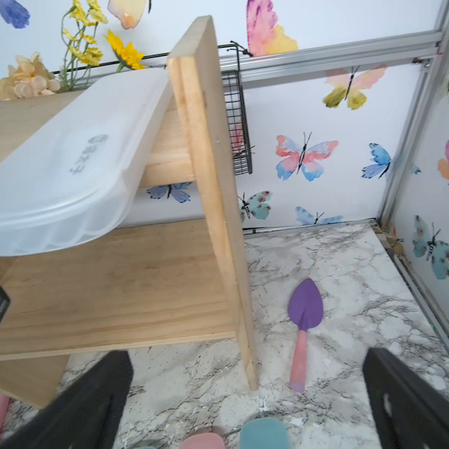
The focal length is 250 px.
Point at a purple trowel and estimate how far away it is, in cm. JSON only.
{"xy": [307, 301], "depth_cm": 54.3}
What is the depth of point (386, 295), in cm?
54.1
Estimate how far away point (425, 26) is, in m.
0.427
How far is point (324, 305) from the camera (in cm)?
54.1
